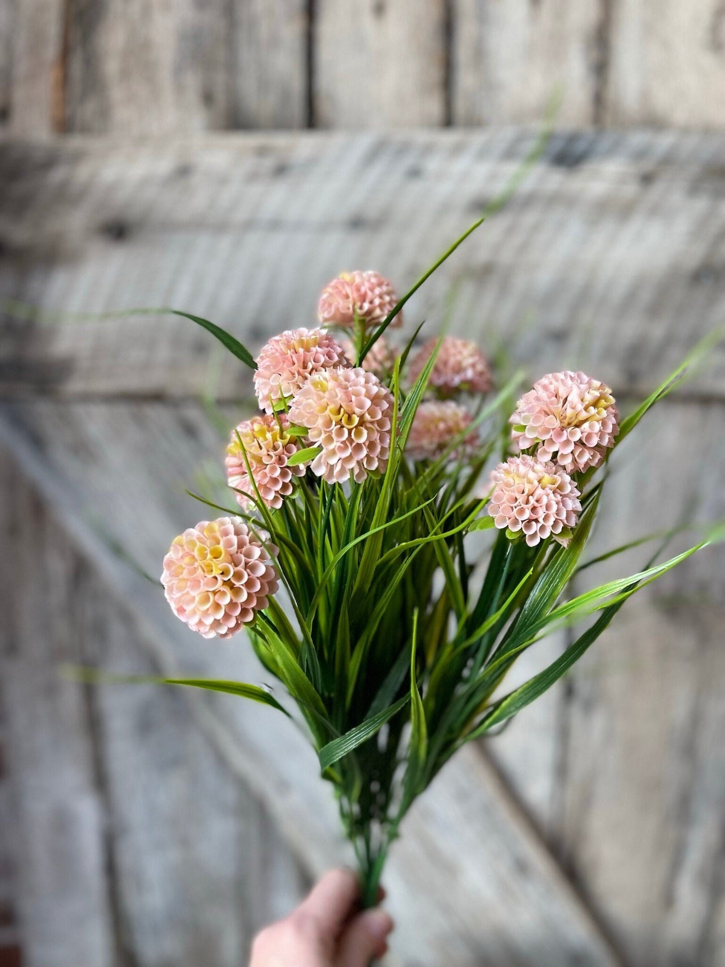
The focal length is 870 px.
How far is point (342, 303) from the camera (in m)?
0.42
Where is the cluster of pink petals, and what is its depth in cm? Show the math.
Position in the image: (218, 576)
Opposite edges: (205, 637), (231, 517)
Apparent size = √((231 − 205)² + (637 − 517)²) = 123 px
Physical size ≈ 5.1 cm
Depth = focal length × physical size / apparent size = 870 × 5.1 / 123 = 36.1 cm
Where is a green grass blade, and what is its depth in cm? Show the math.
Position in the image: (357, 735)
Opposite edges: (320, 762), (409, 697)
Apparent size = √((409 − 320)² + (762 − 697)²) = 110 px
Physical size ≈ 5.1 cm
Depth = focal length × physical size / apparent size = 870 × 5.1 / 110 = 40.3 cm
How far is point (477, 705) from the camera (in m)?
0.47
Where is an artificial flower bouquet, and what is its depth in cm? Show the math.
Position in the image: (398, 545)
Opposite edges: (365, 899), (451, 251)
Apparent size = √((451 − 365)² + (899 − 251)²) = 654 px
Physical size ≈ 31.4 cm
Depth = focal length × physical size / apparent size = 870 × 31.4 / 654 = 41.8 cm
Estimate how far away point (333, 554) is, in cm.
41.1
